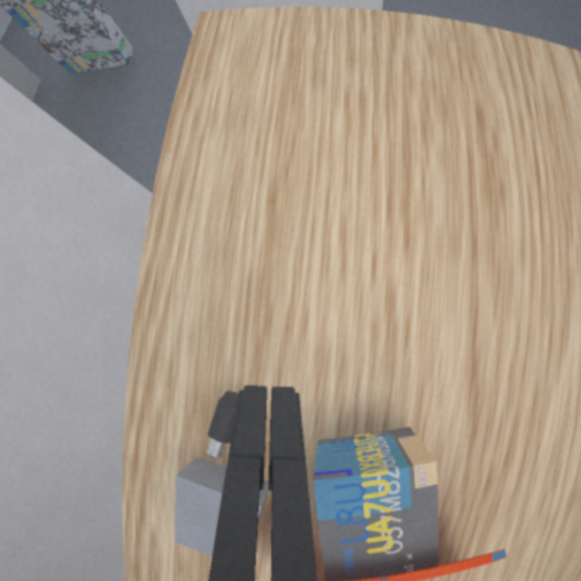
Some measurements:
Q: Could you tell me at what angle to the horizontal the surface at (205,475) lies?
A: 90 degrees
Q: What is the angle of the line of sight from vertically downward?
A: 8 degrees
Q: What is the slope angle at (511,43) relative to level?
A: 0 degrees
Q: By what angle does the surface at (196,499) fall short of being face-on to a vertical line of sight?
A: 25 degrees
